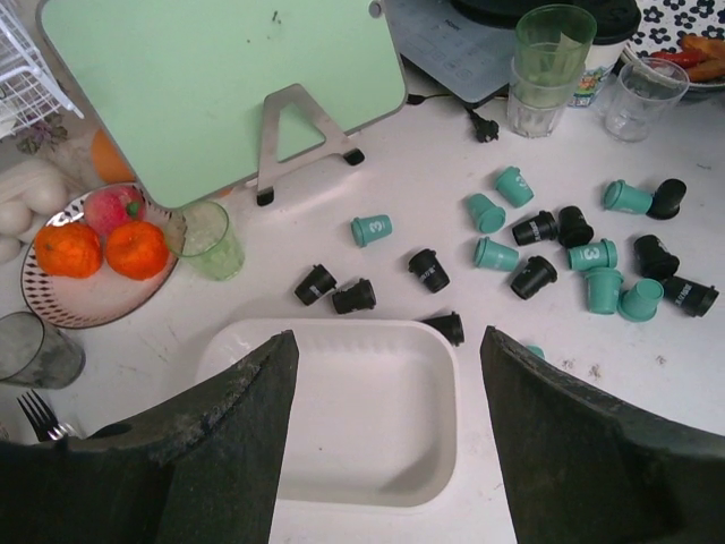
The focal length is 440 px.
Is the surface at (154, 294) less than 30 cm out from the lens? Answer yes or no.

No

